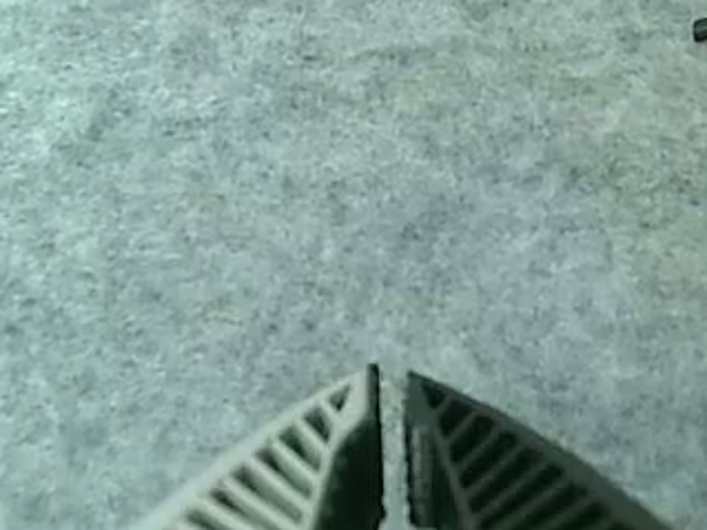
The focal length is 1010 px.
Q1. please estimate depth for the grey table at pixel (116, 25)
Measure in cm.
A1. ~20.3cm

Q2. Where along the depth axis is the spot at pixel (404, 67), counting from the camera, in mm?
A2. ~200mm

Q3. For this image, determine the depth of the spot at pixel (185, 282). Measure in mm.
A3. ~184mm

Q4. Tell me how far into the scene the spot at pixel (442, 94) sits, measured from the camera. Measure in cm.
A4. ~19.7cm

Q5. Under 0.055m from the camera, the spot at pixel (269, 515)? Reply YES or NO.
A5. NO

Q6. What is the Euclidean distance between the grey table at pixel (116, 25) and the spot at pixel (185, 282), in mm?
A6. ~56mm

